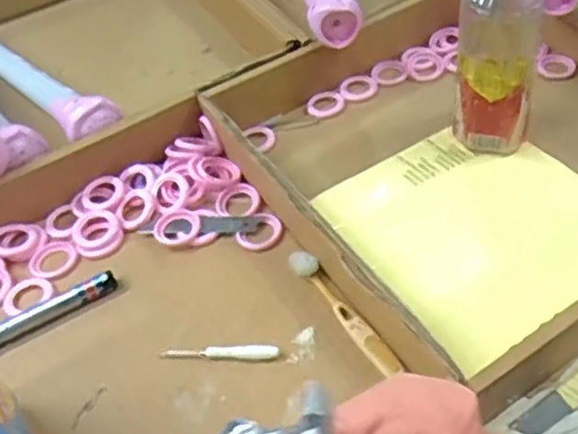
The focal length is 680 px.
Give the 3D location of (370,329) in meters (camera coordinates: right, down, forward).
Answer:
(0.058, 0.080, 0.480)

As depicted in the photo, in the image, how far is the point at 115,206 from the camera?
60.5 cm

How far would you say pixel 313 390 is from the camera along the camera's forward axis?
23.5 centimetres

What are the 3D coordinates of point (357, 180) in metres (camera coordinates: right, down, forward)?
(0.058, -0.030, 0.574)

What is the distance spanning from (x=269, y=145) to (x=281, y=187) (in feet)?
0.349

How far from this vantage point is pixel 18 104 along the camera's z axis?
73.1 centimetres

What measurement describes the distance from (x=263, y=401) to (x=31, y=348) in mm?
180

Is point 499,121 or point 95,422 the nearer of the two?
point 95,422

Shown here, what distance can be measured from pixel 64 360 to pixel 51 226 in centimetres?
14.0

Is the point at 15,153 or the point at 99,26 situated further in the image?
the point at 99,26

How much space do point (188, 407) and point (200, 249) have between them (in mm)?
141

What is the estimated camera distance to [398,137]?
64.6 cm

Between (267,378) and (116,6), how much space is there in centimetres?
56.1

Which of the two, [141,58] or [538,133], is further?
[141,58]

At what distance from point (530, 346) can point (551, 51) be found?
0.388 m

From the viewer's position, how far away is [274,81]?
0.641 meters

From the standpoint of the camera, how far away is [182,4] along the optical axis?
2.732 feet

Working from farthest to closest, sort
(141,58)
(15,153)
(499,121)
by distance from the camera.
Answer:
(141,58) → (15,153) → (499,121)

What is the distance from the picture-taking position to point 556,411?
1.411 ft

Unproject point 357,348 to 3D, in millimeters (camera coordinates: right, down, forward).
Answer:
(49, 93, 478)

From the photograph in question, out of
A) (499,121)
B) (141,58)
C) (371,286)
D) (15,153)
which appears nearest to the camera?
(371,286)

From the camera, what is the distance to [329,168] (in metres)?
0.613

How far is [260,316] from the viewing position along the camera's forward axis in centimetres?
51.3
